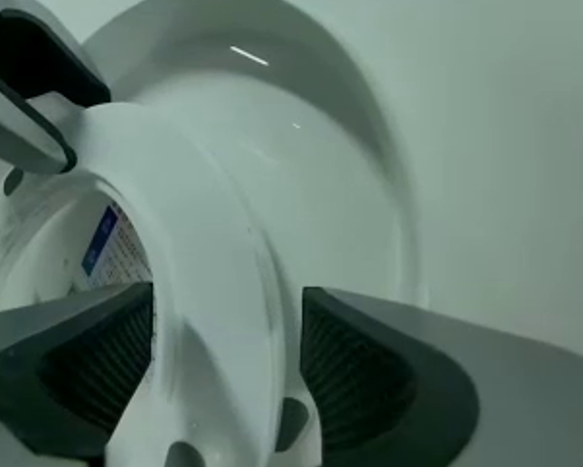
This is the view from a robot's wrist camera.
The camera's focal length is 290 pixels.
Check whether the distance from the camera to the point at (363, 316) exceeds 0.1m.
No.
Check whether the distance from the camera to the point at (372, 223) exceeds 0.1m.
Yes.
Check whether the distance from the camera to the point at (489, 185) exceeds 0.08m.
Yes.
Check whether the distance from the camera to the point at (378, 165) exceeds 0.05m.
Yes.
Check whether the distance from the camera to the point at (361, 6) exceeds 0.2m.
No.
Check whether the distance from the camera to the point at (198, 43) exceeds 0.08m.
Yes.
